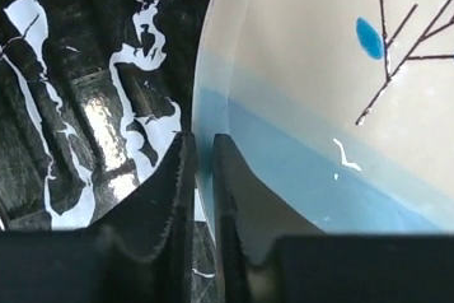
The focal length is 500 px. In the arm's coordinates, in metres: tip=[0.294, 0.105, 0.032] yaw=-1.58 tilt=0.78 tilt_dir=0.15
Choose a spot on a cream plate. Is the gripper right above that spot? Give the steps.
Cream plate: pixel (403, 64)
Spot straight below the gripper: (207, 141)
Error right in the image ≈ 0.058 m
Error up in the image ≈ 0.025 m
Image right, in the arm's axes = (cos(yaw), sin(yaw)) = (cos(-1.58), sin(-1.58)) = (-0.009, -1.000)
Image up, in the arm's axes = (-sin(yaw), cos(yaw)) = (1.000, -0.009)
Move = error right × image right + error up × image up = 0.058 × (-0.009, -1.000) + 0.025 × (1.000, -0.009) = (0.024, -0.058) m
Goal = tip + move = (0.294, 0.105) + (0.024, -0.058) = (0.318, 0.047) m
Distance to move = √(0.024² + (-0.058)²) = 0.063 m
Lined up (within 0.02 m)? 0.063 ≥ 0.02, so no
